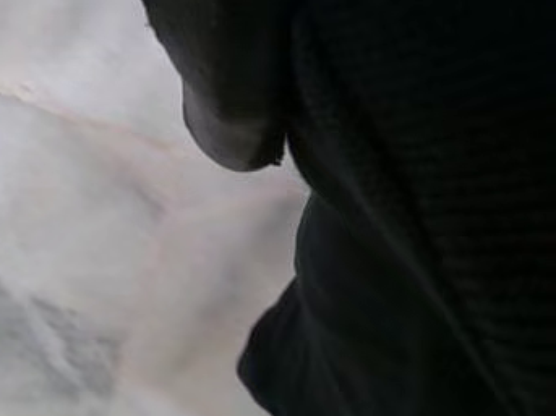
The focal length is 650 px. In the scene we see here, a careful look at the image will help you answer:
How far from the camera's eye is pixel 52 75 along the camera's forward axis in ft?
2.23

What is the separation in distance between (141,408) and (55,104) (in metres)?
0.34

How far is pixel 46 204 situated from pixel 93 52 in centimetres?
17.0

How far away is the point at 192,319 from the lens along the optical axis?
688mm

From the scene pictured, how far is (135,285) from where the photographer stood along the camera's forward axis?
688 millimetres

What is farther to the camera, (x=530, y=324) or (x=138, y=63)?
(x=138, y=63)

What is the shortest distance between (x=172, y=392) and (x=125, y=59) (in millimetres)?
361

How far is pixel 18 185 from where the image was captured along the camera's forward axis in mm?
686

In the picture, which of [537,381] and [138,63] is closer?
[537,381]

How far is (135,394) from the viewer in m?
0.69

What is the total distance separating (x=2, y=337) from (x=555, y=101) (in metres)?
0.73

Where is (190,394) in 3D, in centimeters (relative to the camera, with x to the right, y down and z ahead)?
(-9.5, 20.2, 69.3)

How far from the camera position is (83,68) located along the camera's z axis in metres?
0.68

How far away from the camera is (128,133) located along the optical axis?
2.239ft

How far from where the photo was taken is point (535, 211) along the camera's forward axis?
0.06m

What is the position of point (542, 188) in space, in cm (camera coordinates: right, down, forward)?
(2.5, -0.2, 6.4)

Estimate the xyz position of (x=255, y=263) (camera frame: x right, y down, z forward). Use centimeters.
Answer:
(-2.4, 5.8, 68.5)

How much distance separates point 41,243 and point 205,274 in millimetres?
182

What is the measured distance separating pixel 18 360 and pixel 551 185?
2.387 feet

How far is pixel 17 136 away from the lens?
2.242ft

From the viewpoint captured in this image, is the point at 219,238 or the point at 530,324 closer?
the point at 530,324
